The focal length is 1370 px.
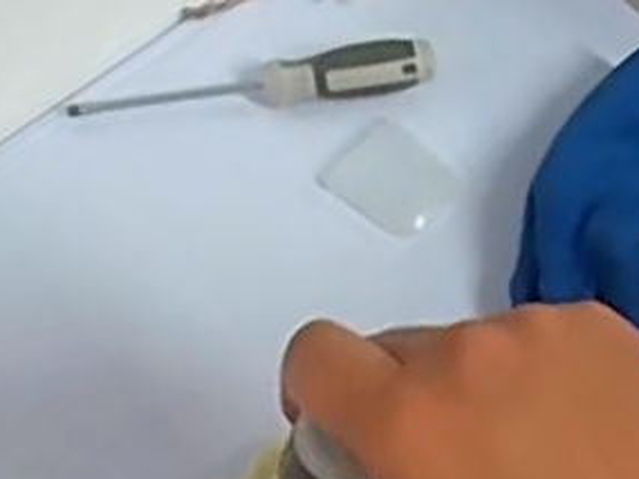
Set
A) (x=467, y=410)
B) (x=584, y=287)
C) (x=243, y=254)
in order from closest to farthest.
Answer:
(x=467, y=410) < (x=584, y=287) < (x=243, y=254)

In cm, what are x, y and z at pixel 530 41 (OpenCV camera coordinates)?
(11.2, -10.5, 71.8)

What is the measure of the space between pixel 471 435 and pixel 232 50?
1.440ft

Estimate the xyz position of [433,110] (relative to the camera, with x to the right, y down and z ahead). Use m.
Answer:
(0.058, -0.066, 0.696)

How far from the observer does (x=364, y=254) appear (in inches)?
26.45

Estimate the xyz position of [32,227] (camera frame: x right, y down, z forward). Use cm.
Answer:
(-14.6, -0.6, 70.0)

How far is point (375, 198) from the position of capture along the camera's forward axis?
683 mm

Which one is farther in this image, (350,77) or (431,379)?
(350,77)

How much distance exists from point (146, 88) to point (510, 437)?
1.453 ft

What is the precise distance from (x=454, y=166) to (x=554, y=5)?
11.9 cm

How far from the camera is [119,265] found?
681 mm

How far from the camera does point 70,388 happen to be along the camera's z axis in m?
0.654

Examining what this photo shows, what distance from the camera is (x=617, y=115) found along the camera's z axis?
66.2 centimetres

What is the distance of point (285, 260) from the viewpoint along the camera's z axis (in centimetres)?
67.4

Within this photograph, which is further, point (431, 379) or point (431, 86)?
point (431, 86)

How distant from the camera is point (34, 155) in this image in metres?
0.714

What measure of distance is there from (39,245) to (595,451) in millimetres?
426

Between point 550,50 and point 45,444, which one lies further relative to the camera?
point 550,50

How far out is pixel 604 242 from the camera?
1.963 ft

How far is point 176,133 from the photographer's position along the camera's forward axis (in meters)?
0.714

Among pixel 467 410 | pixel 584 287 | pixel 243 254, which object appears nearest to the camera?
pixel 467 410

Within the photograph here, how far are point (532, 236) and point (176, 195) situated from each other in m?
0.184
